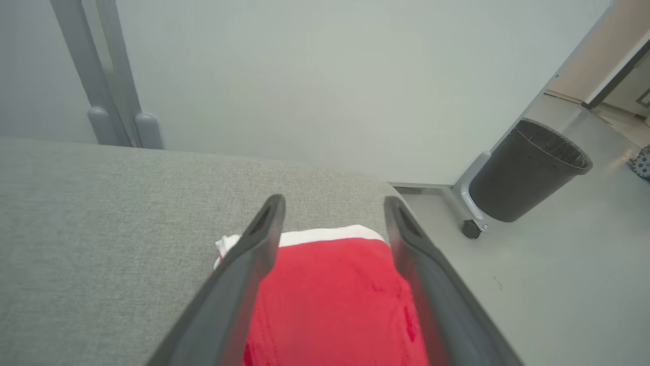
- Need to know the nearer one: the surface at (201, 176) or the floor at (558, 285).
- the surface at (201, 176)
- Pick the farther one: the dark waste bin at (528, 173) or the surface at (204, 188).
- The dark waste bin at (528, 173) is the farther one.
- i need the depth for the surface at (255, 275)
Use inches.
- 3.0 in from the camera.
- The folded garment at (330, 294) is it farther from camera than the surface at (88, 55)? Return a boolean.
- False
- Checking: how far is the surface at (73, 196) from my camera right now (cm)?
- That's 21.7 cm.
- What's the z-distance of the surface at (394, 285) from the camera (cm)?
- Roughly 21.7 cm.
